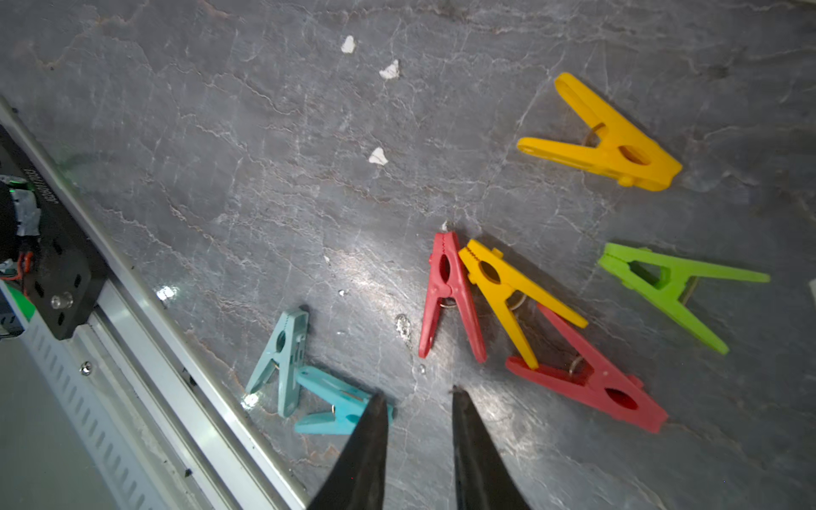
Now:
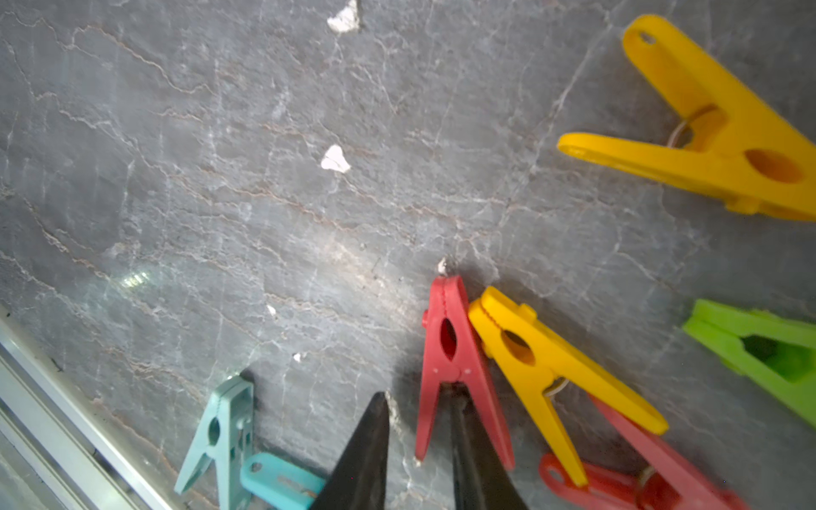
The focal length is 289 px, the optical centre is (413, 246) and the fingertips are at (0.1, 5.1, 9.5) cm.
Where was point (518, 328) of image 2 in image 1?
[490, 260]
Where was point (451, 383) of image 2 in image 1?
[446, 301]
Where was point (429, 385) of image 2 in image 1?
[430, 300]
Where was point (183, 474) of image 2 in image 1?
[253, 377]
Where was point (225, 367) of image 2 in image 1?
[289, 302]
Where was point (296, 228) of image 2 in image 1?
[348, 202]
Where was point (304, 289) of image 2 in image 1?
[351, 243]
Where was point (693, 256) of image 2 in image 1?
[604, 216]
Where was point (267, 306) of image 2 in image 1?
[324, 256]
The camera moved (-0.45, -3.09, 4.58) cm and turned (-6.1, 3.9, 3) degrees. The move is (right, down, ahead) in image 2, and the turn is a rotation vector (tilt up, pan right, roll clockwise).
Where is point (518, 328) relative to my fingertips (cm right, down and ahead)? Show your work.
Match in image 1: (490, 260)
Lens distortion: small
Without the rotation = (490, 260) rotated by (6.1, -3.9, -3) degrees = (469, 226)
Shift in y = 226 − 328 = -102 px
Pixels from centre = 226 − 246 = -20 px
Depth = (focal length × move down − pixels from centre × move ahead) ÷ shift = (289 × (-3.09) − (-20) × 4.58) ÷ (-102) = (-893.01 − (-91.6)) ÷ (-102) = -801.41 ÷ (-102) = 7.9 cm
Right of the camera = (x − centre x) × depth ÷ focal length = (518 − 413) × 7.9 ÷ 289 = 2.9 cm
Down from the camera = (y − centre y) × depth ÷ focal length = (328 − 246) × 7.9 ÷ 289 = 2.2 cm
Offset = (right, down, depth) − fingertips = (2.9, 2.2, 7.9) − (0.1, 5.1, 9.5) = (2.8, -2.9, -1.6) cm
Between the fingers? no
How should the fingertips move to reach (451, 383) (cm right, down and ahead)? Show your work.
Match in image 1: (446, 301)
Lens distortion: small
Without the rotation = (446, 301) rotated by (6.1, -3.9, -3) degrees = (428, 268)
Shift in y = 268 − 383 = -115 px
Pixels from centre = 268 − 246 = 22 px
Depth = (focal length × move down − pixels from centre × move ahead) ÷ shift = (289 × (-3.09) − 22 × 4.58) ÷ (-115) = (-893.01 − 100.76) ÷ (-115) = -993.77 ÷ (-115) = 8.6 cm
Right of the camera ≈ 1.1 cm
Down from the camera ≈ 3.8 cm
Offset = (right, down, depth) − fingertips = (1.1, 3.8, 8.6) − (0.1, 5.1, 9.5) = (1.0, -1.3, -0.9) cm
Between the fingers? maybe
